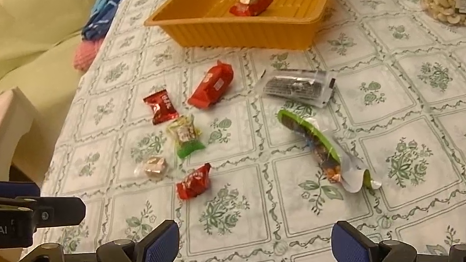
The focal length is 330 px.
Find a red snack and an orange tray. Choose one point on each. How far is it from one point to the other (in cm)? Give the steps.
Red snack: at (218, 78), depth ≈ 38.6 cm
Orange tray: at (294, 3), depth ≈ 51.9 cm
Offset in the image plane ≈ 19.6 cm
Depth offset = 51.9 − 38.6 = 13.3 cm
Distance = √(offset in the image plane² + depth offset²) = √(19.6² + 13.3²) = 23.7 cm
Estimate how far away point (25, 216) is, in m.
0.133
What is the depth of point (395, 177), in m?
0.276
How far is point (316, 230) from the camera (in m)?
0.264
